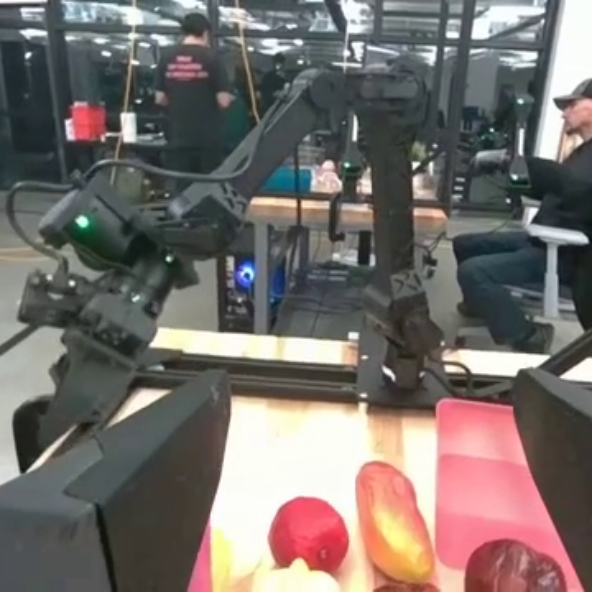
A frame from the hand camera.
In this image, the red fruit at pixel (308, 536) sits on the gripper's left.
In the pointing direction, the distance still to close between the jaws and the red fruit at pixel (308, 536) is 9 inches.
From the hand camera's perspective, the red fruit at pixel (308, 536) is offset from the gripper centerline by 11 inches down.
